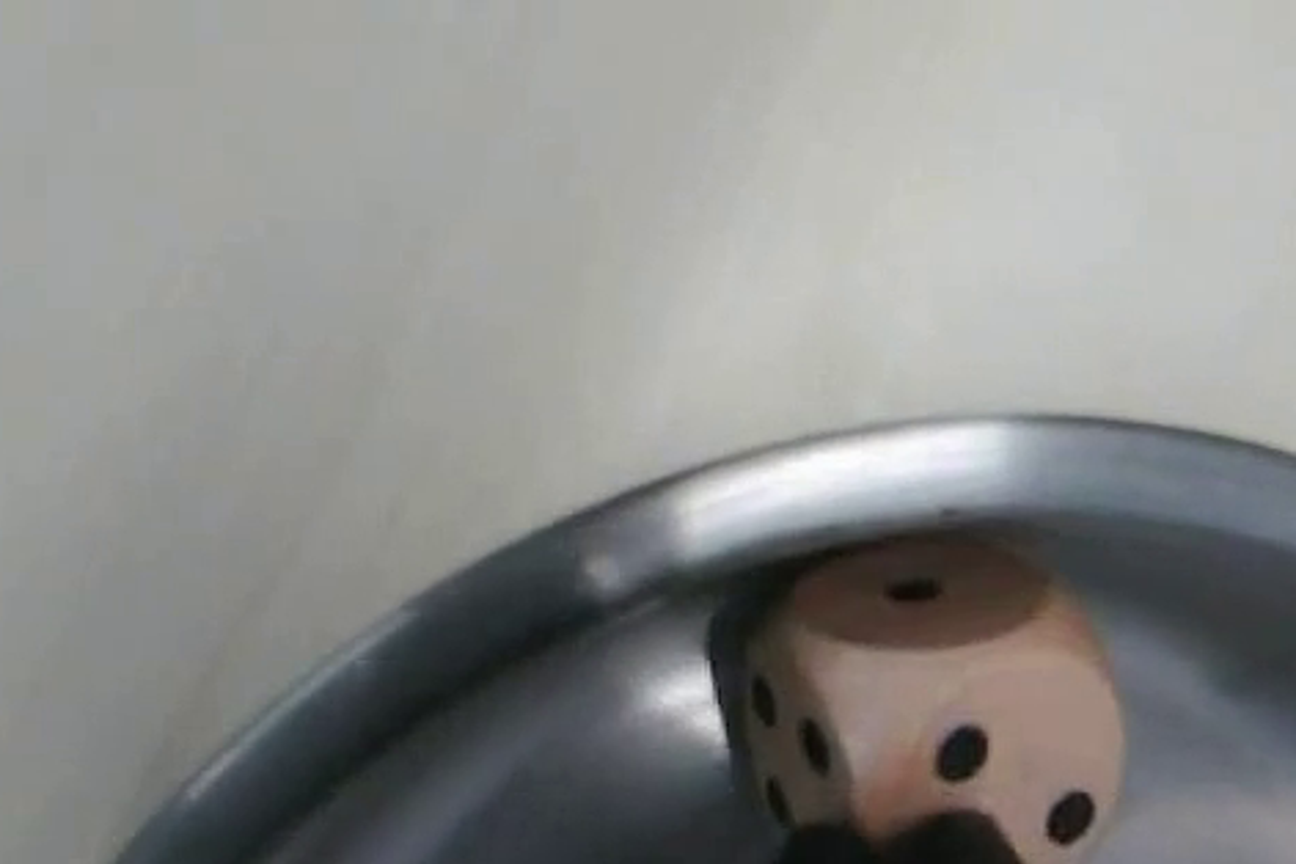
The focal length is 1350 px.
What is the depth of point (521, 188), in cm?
14.4
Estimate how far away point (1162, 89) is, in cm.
16.1
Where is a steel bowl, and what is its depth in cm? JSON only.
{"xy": [348, 747], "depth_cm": 10.7}
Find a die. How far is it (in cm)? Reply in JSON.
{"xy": [928, 692], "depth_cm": 11.7}
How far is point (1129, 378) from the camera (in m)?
0.16
